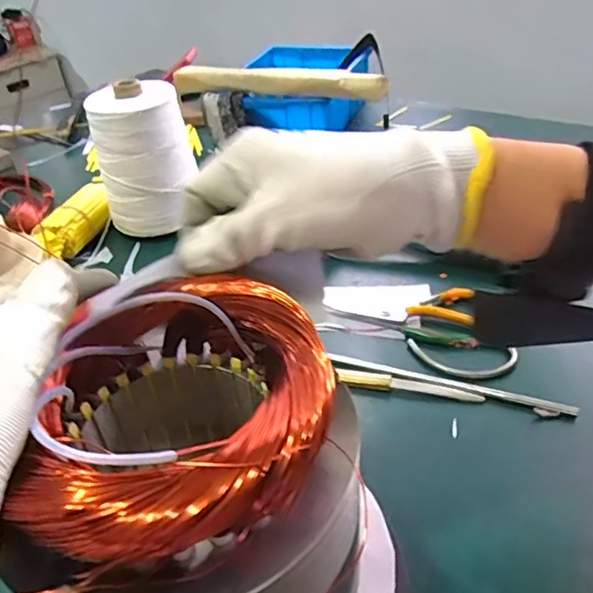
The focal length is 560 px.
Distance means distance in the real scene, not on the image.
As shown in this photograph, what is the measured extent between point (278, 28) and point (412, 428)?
181.3 centimetres

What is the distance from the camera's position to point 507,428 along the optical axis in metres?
0.41

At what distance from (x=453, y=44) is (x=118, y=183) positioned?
1243 mm

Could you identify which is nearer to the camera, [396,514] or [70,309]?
[70,309]

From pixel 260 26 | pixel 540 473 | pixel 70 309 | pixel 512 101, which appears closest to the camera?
pixel 70 309

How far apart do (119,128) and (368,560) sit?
1.646 ft

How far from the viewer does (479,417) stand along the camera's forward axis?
0.42m

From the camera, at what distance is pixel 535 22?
1375mm

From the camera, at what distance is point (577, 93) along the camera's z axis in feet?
4.95

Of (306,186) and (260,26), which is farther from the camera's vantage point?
(260,26)

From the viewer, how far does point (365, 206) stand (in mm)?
245

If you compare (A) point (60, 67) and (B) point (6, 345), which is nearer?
(B) point (6, 345)

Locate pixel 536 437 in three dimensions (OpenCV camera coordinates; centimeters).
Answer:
(17.5, 10.3, 40.8)

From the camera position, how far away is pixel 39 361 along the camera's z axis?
197mm

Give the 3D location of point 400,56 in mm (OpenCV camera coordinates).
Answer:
(312, -720, 1673)

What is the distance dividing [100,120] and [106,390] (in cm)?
43.9

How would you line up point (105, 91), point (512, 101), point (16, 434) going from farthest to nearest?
point (512, 101) → point (105, 91) → point (16, 434)

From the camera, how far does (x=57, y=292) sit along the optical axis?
0.22 m

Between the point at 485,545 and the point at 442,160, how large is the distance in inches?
9.62

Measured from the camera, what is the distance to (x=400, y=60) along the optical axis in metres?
1.69

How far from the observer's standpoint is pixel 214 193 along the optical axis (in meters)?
0.27

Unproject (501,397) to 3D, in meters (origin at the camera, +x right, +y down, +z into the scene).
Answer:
(0.159, 0.078, 0.431)

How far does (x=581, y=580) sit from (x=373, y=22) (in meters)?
1.66
